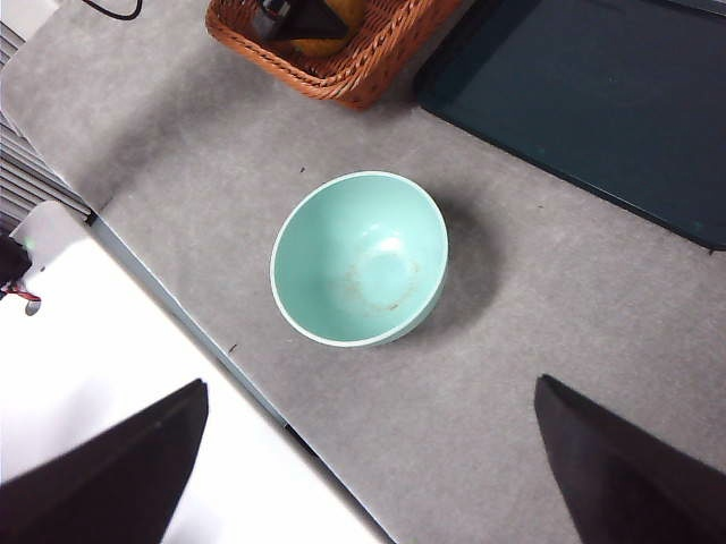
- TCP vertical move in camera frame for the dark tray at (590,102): Up
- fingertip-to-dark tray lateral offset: 15.5 centimetres to the right
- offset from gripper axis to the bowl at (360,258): 0.9 centimetres to the left / 5.8 centimetres down
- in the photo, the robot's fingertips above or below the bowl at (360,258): Below
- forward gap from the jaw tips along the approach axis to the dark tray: 27.9 centimetres
